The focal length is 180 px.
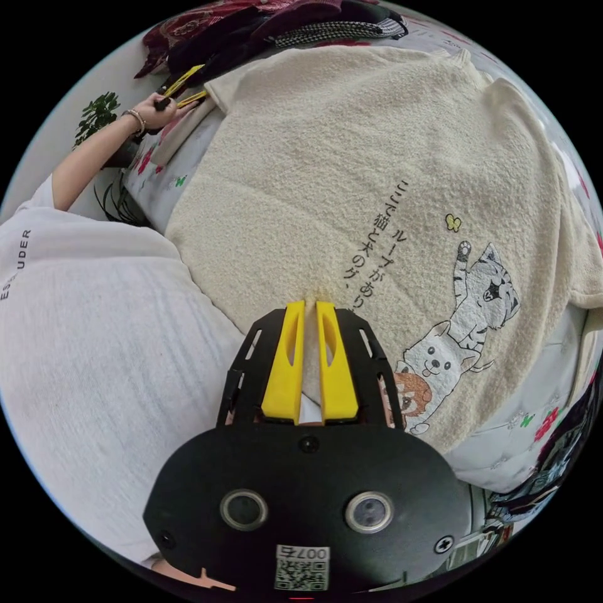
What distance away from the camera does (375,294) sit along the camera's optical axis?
140 millimetres

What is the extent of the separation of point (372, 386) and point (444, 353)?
11.5 centimetres

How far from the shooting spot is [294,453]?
0.042 metres

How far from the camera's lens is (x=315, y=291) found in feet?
0.523

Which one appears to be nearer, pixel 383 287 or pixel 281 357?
pixel 281 357

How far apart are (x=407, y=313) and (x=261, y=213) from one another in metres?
0.172

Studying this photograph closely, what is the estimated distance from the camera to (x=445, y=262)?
11.2 centimetres

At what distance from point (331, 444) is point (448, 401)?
16.9 centimetres

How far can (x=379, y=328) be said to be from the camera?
0.470ft

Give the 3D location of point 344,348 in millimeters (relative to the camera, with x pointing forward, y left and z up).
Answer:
(83, -21, -20)

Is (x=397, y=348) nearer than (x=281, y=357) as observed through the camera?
No

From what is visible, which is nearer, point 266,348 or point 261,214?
point 266,348

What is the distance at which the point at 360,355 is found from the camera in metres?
0.079

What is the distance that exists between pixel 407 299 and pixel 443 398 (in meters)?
0.110

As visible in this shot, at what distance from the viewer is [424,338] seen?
130 mm

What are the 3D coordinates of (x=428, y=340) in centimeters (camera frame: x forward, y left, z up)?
(12.9, -10.9, -2.8)

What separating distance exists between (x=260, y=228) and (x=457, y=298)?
0.199 meters

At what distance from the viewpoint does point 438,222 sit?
0.353 feet

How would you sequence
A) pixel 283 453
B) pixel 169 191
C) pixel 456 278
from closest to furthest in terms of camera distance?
pixel 283 453 < pixel 456 278 < pixel 169 191

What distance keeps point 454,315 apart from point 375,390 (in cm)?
11.6

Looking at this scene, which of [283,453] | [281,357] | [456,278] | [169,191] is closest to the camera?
[283,453]

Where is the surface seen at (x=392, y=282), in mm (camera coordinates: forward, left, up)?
(133, -74, 21)

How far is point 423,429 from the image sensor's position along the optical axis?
137mm
